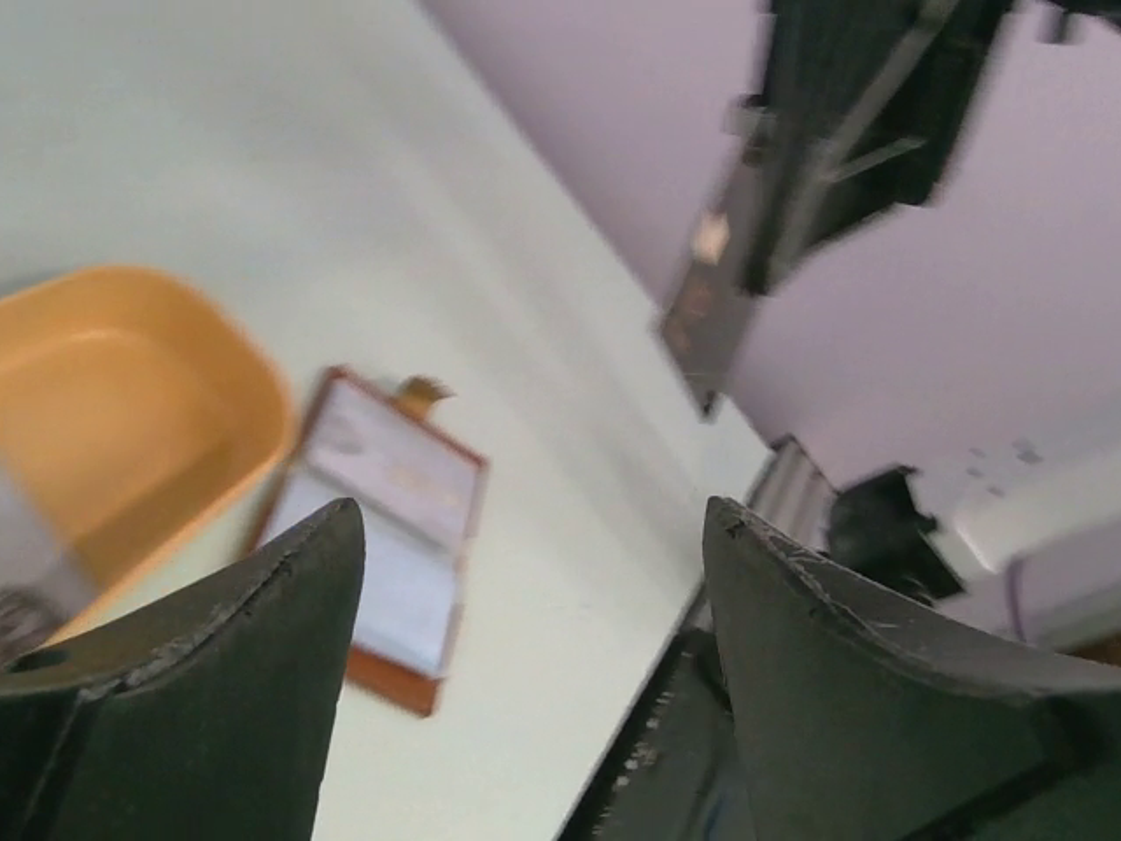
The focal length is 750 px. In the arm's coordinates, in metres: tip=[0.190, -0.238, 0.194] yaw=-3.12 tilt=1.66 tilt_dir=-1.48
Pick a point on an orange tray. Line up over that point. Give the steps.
Orange tray: pixel (119, 398)
Going straight down, the gripper lands at: (180, 788)
Offset right in the picture ≈ -0.074 m
Offset up in the picture ≈ 0.134 m
Picture right, in the arm's axes = (cos(yaw), sin(yaw)) = (cos(-3.12), sin(-3.12)) = (-1.000, -0.022)
Picture up, in the arm's axes = (-sin(yaw), cos(yaw)) = (0.022, -1.000)
Move = offset right × picture right + offset up × picture up = -0.074 × (-1.000, -0.022) + 0.134 × (0.022, -1.000) = (0.077, -0.132) m
Target = tip + move = (0.190, -0.238) + (0.077, -0.132) = (0.267, -0.370) m
Length of the move = √(0.077² + (-0.132)²) = 0.153 m
Already lined up (within 0.02 m)? 0.153 ≥ 0.02, so no
